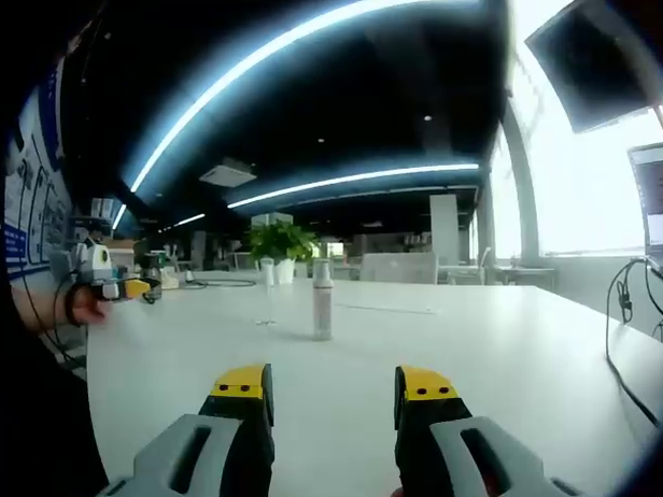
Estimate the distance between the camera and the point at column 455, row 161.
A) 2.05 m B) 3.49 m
B
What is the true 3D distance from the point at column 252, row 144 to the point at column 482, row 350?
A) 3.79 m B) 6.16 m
A
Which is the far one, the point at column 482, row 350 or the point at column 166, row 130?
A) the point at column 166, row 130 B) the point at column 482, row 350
A
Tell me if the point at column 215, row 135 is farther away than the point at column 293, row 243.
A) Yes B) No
A
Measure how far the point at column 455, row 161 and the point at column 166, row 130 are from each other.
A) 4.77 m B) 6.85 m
A
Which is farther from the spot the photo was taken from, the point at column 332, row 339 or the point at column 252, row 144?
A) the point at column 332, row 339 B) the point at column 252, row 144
B
